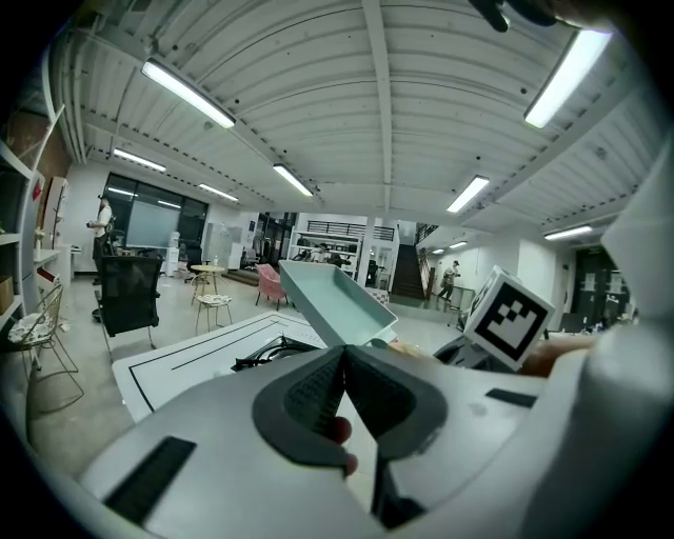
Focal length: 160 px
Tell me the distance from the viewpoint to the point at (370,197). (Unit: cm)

360.7cm.

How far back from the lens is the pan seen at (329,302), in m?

0.305m.

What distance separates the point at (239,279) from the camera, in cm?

457.0cm.

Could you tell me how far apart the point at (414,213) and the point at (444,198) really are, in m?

1.039m.

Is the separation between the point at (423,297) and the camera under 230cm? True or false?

False.

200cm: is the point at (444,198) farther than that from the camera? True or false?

True.

